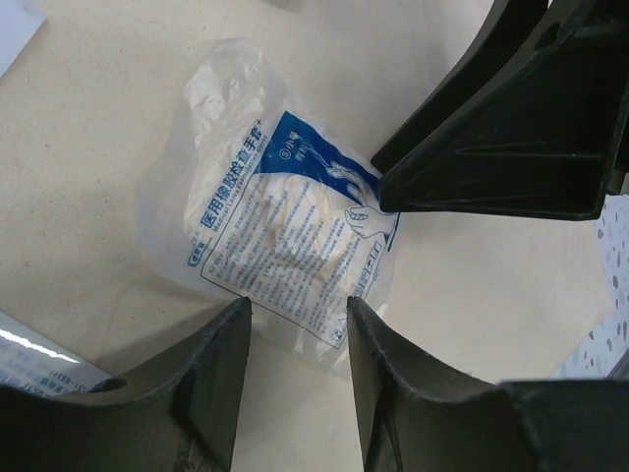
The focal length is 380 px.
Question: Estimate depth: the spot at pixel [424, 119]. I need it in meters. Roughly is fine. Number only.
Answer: 0.18

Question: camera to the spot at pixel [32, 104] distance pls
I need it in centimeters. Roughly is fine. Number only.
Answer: 11

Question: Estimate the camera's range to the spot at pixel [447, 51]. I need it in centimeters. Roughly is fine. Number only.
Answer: 26

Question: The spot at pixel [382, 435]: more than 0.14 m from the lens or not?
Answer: No

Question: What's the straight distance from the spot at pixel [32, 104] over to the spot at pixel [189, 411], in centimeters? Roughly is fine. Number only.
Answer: 10

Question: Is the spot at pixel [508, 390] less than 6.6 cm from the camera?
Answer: Yes

